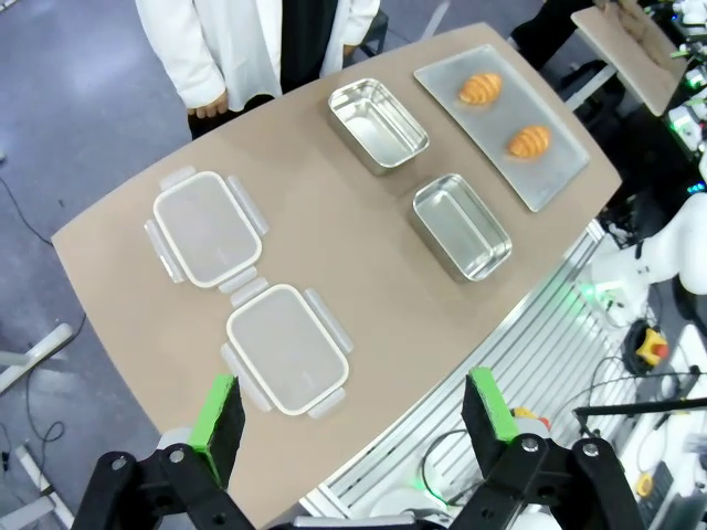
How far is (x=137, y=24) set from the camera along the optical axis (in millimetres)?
1742

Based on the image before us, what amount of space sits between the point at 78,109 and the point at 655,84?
9.266 ft

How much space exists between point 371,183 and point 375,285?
19.0 centimetres

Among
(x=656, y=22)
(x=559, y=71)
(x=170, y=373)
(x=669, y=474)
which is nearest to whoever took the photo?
(x=170, y=373)

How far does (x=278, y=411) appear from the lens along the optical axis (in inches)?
22.80

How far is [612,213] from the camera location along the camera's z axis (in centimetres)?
189.3

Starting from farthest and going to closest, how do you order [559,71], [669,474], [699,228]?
1. [559,71]
2. [669,474]
3. [699,228]

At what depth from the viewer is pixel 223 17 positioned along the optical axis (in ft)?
1.888

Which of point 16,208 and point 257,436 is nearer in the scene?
point 257,436

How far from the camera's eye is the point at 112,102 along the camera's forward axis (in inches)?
62.80

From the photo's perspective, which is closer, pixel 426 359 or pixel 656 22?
pixel 426 359

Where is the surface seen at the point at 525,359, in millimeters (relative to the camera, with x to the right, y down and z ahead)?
(397, 204, 853)

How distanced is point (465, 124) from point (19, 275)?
1783 millimetres

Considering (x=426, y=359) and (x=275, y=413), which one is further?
(x=426, y=359)

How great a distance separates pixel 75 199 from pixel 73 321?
0.542 metres

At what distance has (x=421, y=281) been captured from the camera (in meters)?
0.690

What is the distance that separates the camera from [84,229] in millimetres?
577

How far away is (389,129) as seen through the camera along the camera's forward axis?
2.482 feet

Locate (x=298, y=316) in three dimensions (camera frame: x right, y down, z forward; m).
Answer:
(-0.086, 0.071, 0.625)

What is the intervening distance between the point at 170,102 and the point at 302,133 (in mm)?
1346

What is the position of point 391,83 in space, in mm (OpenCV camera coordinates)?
(83, -405, 800)

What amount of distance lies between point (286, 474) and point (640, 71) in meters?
2.081

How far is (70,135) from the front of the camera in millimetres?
1504
